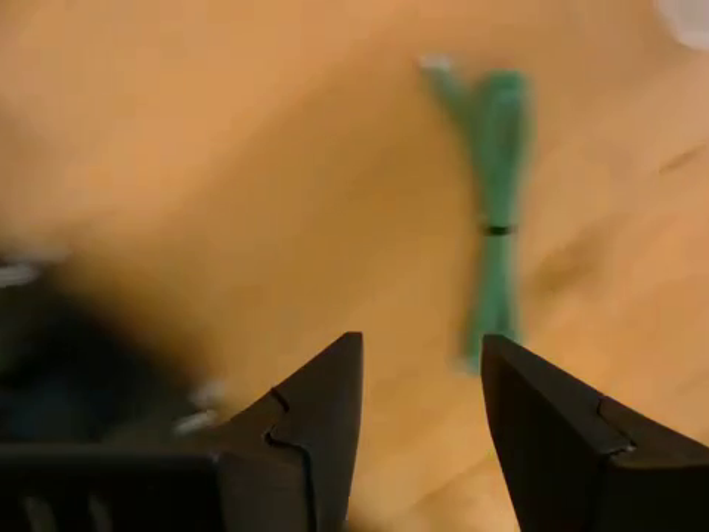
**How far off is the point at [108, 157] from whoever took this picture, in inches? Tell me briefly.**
About 8.3 inches.

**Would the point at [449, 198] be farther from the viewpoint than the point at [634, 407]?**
No

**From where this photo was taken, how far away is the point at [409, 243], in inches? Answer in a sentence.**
The point at [409, 243] sits about 9.4 inches away.

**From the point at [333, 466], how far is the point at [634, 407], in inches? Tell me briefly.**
Roughly 11.7 inches in a straight line.

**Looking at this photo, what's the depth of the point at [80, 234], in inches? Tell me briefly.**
Roughly 8.8 inches.

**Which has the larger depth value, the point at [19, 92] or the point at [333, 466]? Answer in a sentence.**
The farther one is the point at [19, 92].

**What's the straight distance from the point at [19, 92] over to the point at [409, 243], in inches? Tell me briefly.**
Roughly 7.0 inches.

